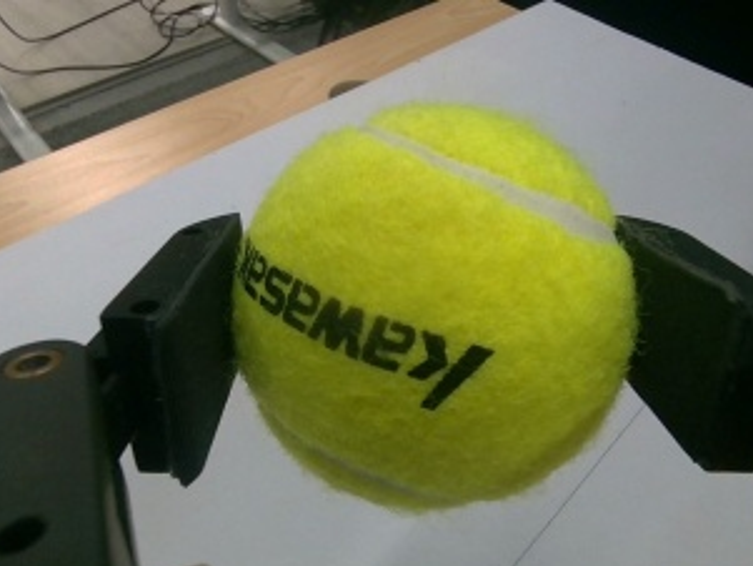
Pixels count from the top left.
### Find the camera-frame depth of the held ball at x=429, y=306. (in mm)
79

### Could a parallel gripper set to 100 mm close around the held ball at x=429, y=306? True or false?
true

